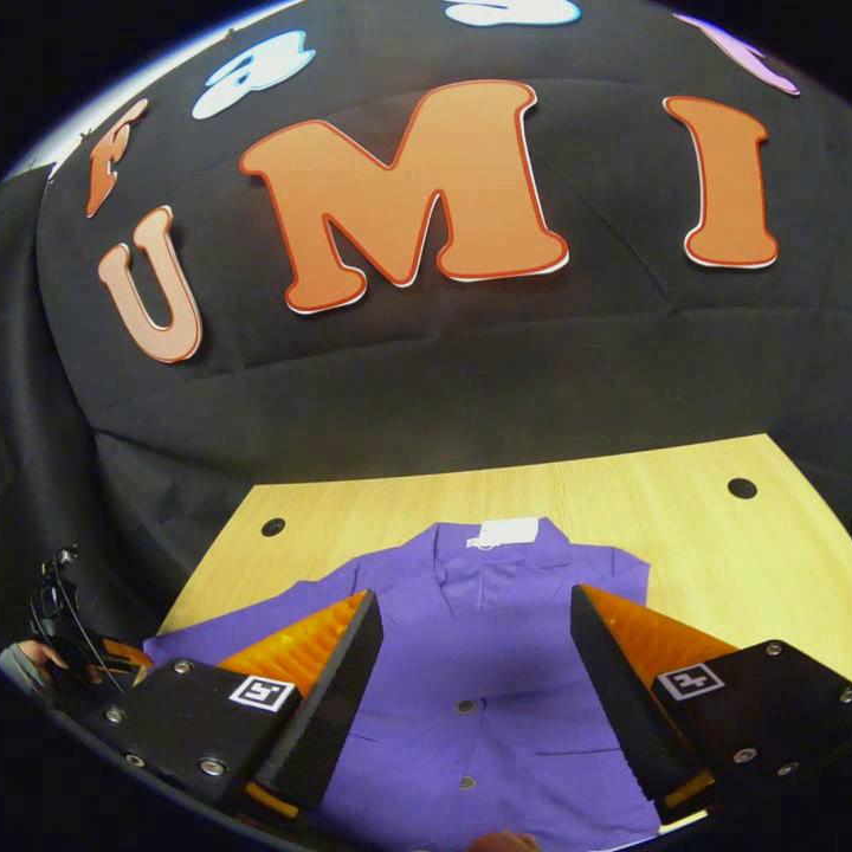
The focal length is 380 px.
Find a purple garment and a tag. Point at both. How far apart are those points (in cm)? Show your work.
Purple garment: at (483, 714), depth ≈ 28.2 cm
Tag: at (514, 530), depth ≈ 54.3 cm
Gap in the image plane ≈ 16.4 cm
Depth gap = 54.3 - 28.2 = 26.1 cm
Distance = √(gap in the image plane² + depth gap²) = √(16.4² + 26.1²) = 30.8 cm
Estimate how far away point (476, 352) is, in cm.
50.5
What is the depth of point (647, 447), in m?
0.642
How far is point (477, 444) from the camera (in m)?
0.646
